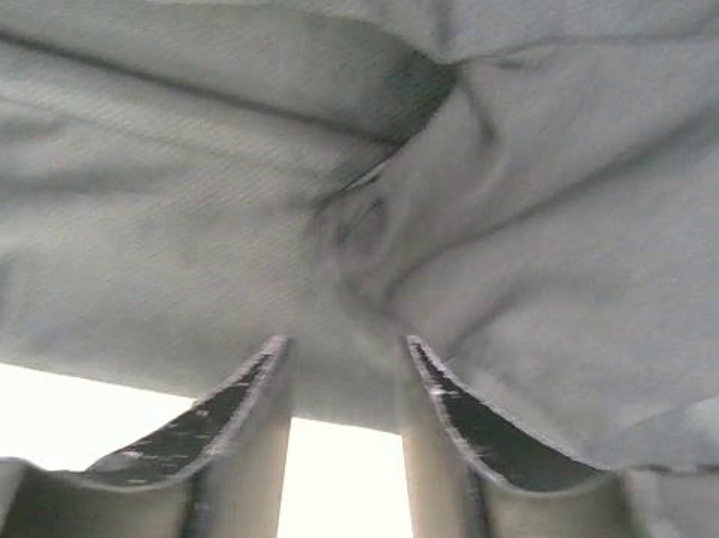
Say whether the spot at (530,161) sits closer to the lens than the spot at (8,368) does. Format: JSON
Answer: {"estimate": true}
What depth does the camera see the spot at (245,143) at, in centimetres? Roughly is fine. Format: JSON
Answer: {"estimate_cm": 16}
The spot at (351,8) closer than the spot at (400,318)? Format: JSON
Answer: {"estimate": true}
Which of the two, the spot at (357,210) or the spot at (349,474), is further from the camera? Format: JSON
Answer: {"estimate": "spot at (349,474)"}
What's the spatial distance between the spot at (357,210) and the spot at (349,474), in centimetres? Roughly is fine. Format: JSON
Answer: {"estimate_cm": 11}
